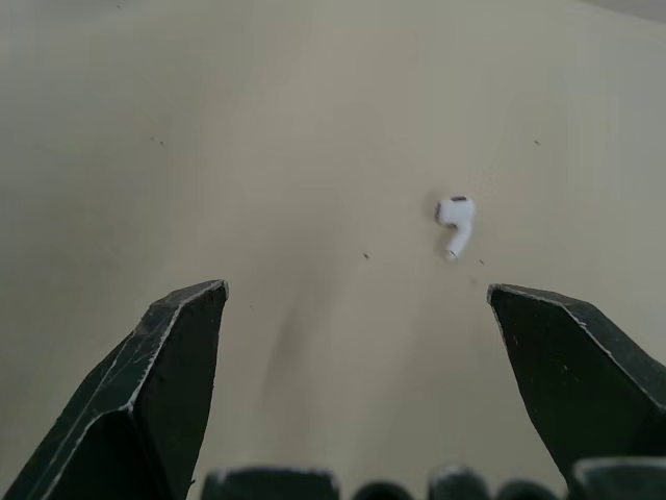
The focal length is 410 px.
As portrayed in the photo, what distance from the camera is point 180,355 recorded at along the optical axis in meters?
0.07

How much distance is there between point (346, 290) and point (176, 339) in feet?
0.29

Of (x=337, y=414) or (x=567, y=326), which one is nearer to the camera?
(x=567, y=326)

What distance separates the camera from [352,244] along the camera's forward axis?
0.531 feet

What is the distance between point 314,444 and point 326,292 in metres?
0.05

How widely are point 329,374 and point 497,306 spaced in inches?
2.43

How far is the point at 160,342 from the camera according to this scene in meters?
0.07

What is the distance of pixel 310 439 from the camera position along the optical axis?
0.403 ft

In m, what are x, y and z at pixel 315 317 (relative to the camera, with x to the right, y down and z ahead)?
(-0.007, 0.023, 0.145)

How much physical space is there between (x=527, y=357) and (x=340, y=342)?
68 mm

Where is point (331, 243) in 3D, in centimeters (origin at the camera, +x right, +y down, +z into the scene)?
(-0.1, -0.3, 16.1)

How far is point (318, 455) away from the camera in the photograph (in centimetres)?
12.0

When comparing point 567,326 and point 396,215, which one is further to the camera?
point 396,215

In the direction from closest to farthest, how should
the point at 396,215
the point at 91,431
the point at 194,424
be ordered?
1. the point at 91,431
2. the point at 194,424
3. the point at 396,215

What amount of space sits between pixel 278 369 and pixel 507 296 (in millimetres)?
76

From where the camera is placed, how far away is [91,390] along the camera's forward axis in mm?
59

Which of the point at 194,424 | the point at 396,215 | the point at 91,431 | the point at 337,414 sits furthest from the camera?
the point at 396,215

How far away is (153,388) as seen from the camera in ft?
0.20

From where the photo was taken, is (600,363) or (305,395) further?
(305,395)

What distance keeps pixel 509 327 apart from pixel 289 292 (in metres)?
0.08

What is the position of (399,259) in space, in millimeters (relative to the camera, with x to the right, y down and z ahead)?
(25, 3, 160)

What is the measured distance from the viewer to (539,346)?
0.08m

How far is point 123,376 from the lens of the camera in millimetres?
60
